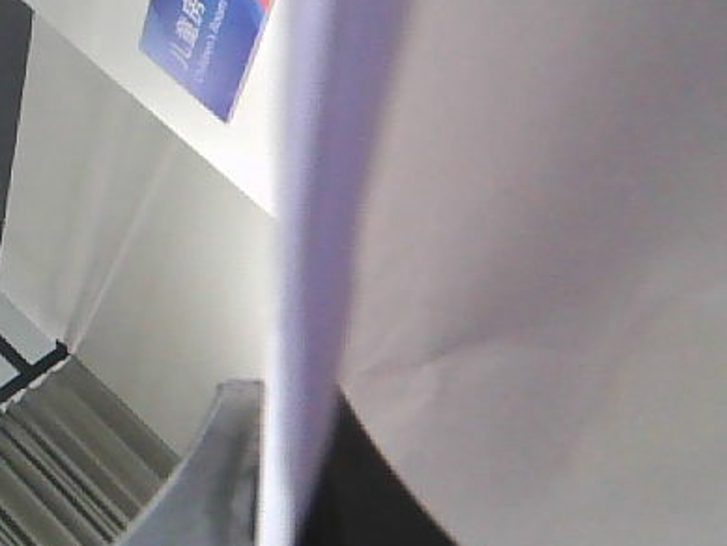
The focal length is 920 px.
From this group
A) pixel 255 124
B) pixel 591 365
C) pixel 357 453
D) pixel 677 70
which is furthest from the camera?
pixel 255 124

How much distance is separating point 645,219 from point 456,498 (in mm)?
125

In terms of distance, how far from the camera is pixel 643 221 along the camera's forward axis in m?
0.330

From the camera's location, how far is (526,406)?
1.189 ft

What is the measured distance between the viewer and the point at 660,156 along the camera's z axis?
317 millimetres

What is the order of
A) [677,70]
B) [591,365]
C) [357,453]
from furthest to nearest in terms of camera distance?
[591,365] → [677,70] → [357,453]

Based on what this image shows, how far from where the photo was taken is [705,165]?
1.025ft

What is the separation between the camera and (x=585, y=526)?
0.398 metres

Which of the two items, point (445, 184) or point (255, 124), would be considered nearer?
point (445, 184)

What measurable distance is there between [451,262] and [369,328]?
0.128ft

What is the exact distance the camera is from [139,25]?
202.0 centimetres

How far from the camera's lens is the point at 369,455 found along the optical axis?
0.096m

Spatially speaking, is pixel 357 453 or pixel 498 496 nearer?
pixel 357 453

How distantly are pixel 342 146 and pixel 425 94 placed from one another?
58 millimetres

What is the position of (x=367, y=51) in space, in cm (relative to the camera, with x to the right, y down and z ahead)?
(0.1, -7.3, 30.2)

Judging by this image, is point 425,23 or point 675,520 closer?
point 425,23

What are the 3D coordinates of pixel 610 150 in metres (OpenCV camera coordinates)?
(0.083, -0.042, 0.323)

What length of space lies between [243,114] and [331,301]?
171.4 cm

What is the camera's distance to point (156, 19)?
6.502ft

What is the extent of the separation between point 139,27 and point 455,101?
1829 mm

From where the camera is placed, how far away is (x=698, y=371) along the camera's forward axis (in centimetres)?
36.2

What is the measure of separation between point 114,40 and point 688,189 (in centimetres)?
196.8

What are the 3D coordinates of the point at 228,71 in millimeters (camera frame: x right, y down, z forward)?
(-288, -432, 1946)
